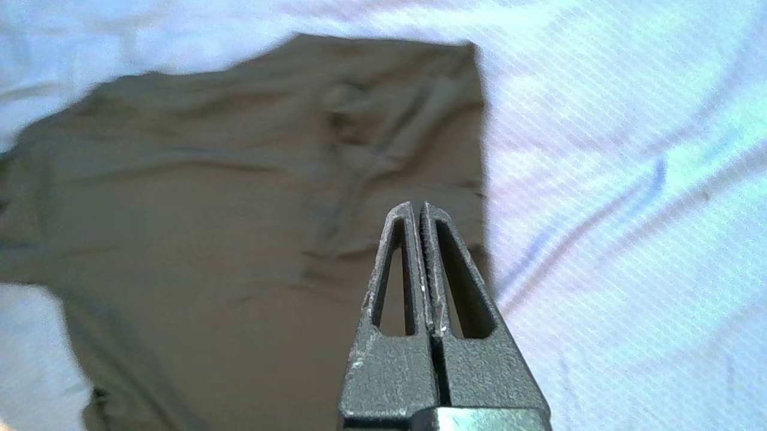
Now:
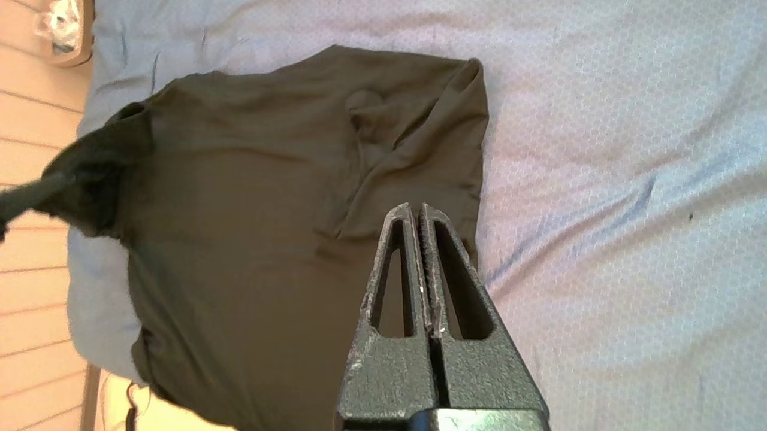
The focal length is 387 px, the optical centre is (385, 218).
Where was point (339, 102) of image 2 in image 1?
[312, 99]
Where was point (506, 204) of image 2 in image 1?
[514, 200]
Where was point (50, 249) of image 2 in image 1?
out of view
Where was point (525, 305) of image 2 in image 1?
[545, 307]
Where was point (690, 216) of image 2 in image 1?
[706, 197]
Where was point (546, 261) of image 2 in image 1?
[563, 258]
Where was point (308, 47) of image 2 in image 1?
[266, 37]
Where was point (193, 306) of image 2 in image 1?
[157, 355]
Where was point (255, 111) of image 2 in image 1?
[209, 116]
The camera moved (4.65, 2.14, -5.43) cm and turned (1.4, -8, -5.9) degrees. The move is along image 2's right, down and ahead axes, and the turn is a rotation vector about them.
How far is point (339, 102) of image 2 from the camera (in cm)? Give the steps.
Same point in image 1: (312, 99)
Lens distortion: small
With the camera's turn undone = (312, 99) rotated by (-1.4, 8, 5.9) degrees = (379, 107)
Shift in x = 379 - 339 = 40 px
Pixels from centre = 379 - 385 = -6 px
Depth = (focal length * move right - pixels from centre * move ahead) / shift = (387 * 4.65 - (-6) * (-5.43)) / 40 = (1799.55 - 32.58) / 40 = 1766.97 / 40 = 44.2 cm
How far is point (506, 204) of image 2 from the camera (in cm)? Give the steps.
Same point in image 1: (514, 200)
Lens distortion: small
With the camera's turn undone = (514, 200) rotated by (-1.4, 8, 5.9) degrees = (578, 226)
Shift in x = 578 - 506 = 72 px
Pixels from centre = 578 - 385 = 193 px
Depth = (focal length * move right - pixels from centre * move ahead) / shift = (387 * 4.65 - 193 * (-5.43)) / 72 = (1799.55 - (-1047.99)) / 72 = 2847.54 / 72 = 39.5 cm
